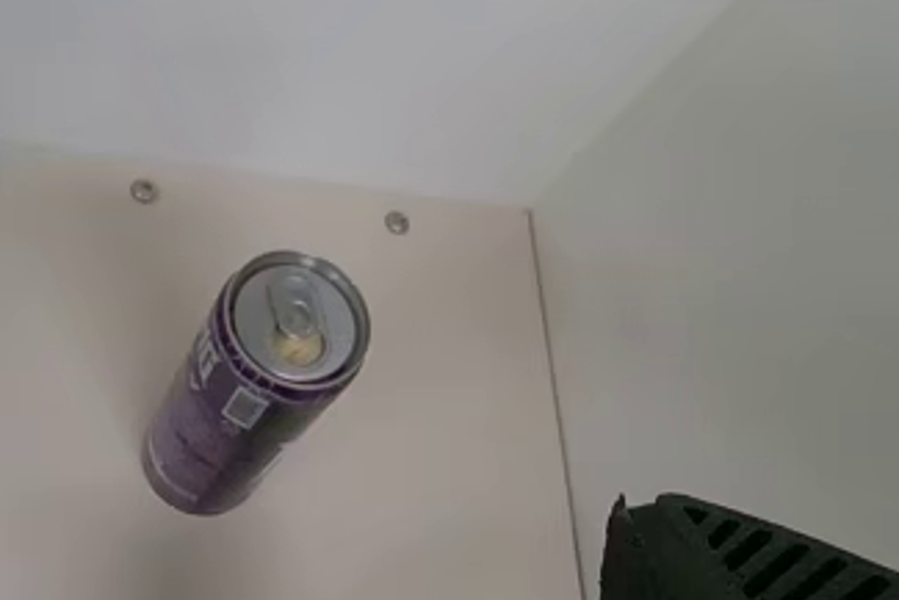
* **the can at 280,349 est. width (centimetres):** 5.2
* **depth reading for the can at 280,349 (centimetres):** 38.2
